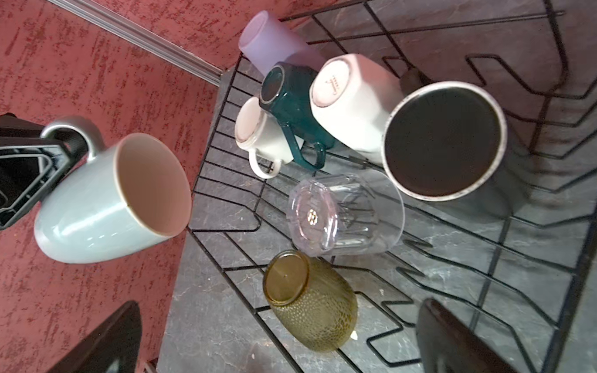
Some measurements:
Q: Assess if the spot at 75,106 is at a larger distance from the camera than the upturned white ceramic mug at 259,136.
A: yes
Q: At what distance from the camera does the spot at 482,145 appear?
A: Estimated at 18.8 centimeters.
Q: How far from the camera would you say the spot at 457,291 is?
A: Close to 29.6 centimeters.
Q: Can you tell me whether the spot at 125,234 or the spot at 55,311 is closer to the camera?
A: Closer: the spot at 125,234
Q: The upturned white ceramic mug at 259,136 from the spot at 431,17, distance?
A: The distance is about 26.4 centimeters.
